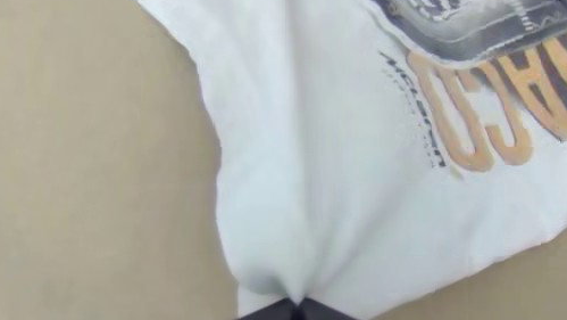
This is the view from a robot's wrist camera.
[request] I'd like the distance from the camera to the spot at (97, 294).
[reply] 25 cm
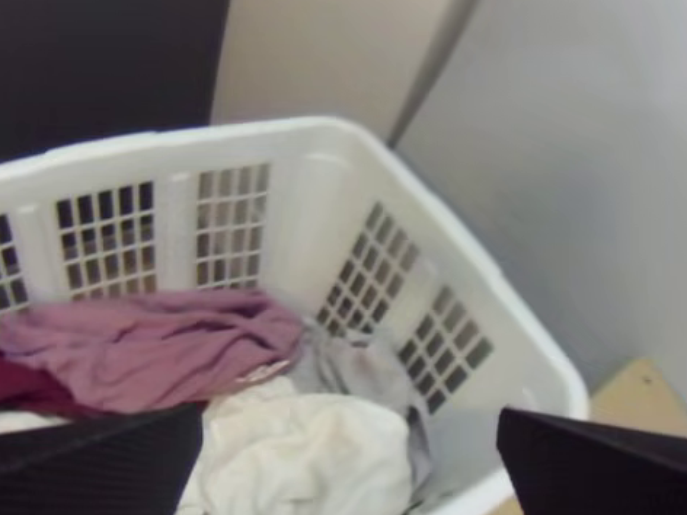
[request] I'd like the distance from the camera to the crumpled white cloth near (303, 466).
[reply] 38 cm
